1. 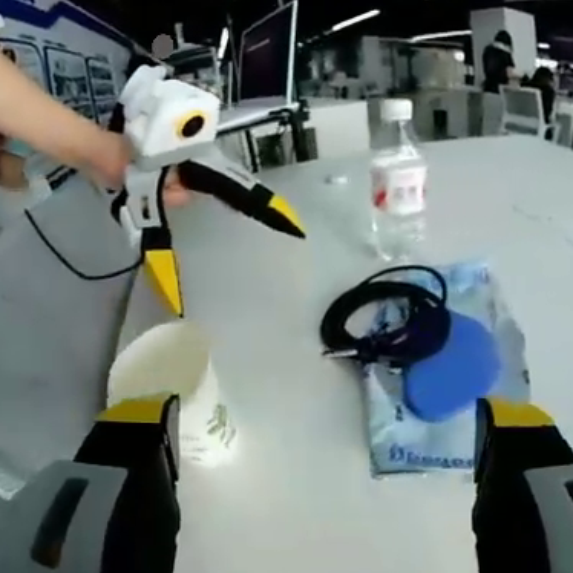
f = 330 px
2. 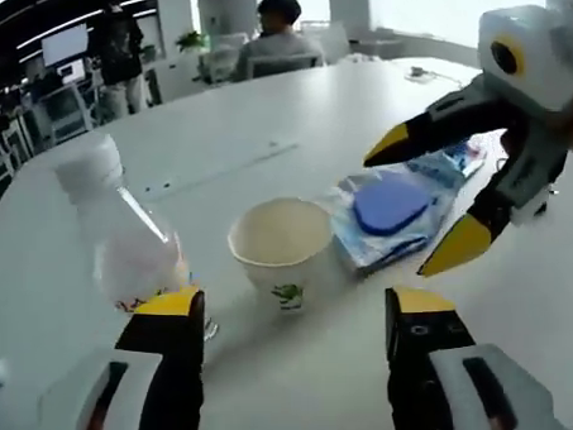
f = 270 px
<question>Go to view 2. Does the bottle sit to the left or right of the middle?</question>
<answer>left</answer>
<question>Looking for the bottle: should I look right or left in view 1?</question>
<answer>right</answer>
